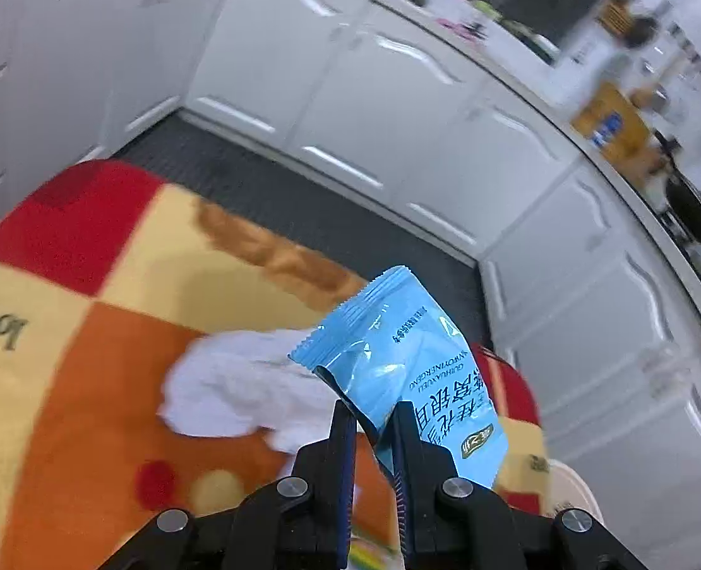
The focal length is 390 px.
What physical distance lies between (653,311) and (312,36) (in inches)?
50.07

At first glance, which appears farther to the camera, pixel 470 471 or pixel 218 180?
pixel 218 180

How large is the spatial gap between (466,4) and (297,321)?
170.7 centimetres

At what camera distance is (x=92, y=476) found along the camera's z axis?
169 mm

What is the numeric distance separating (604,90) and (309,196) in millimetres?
1286

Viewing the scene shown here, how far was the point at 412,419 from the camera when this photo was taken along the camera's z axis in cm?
10.8

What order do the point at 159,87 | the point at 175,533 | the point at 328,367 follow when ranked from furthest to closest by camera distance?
the point at 159,87, the point at 328,367, the point at 175,533

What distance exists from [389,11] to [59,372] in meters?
1.262

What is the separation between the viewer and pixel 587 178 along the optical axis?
1151 millimetres

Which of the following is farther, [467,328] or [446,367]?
[467,328]

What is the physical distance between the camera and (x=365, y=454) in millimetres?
271

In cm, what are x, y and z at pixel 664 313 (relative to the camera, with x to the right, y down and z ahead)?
(73.6, 4.7, 69.8)

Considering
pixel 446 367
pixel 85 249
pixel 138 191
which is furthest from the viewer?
pixel 138 191

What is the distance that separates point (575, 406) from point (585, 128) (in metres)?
1.150

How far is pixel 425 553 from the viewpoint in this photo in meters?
0.061

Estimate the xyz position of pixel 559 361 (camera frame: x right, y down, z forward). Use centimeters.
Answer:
(58.7, 20.5, 96.9)

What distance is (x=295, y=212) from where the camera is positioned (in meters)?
1.306

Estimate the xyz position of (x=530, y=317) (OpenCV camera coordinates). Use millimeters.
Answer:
(583, 98, 1169)

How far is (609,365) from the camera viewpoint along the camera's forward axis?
0.795 meters

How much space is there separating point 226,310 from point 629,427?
85.9cm

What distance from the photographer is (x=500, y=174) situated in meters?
1.336

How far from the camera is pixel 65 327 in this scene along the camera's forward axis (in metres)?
0.215

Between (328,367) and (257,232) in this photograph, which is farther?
(257,232)
